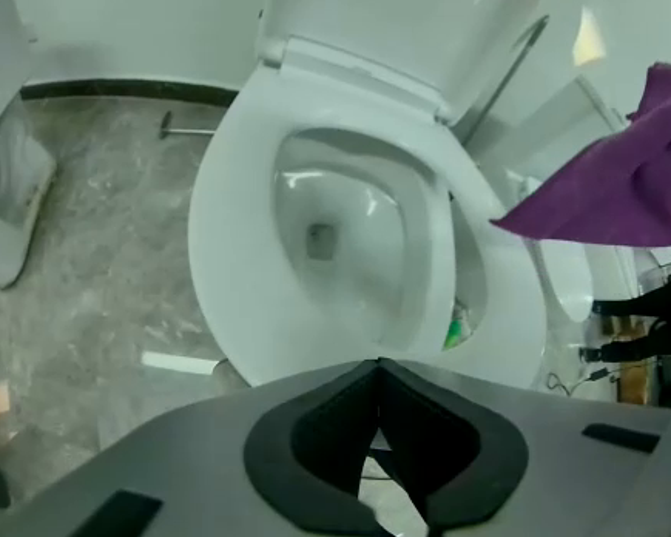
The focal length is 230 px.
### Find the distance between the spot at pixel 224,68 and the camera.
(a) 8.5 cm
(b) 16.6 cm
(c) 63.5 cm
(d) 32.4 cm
c

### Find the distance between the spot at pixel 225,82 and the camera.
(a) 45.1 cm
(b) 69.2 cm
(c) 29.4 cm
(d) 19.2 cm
b

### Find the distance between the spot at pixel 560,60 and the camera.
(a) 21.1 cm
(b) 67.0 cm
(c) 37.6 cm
c

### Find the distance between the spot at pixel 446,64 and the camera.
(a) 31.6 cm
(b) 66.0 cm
a

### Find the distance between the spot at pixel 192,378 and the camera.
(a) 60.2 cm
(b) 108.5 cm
a

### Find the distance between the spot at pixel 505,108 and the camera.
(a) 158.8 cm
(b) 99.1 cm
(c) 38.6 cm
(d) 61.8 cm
d

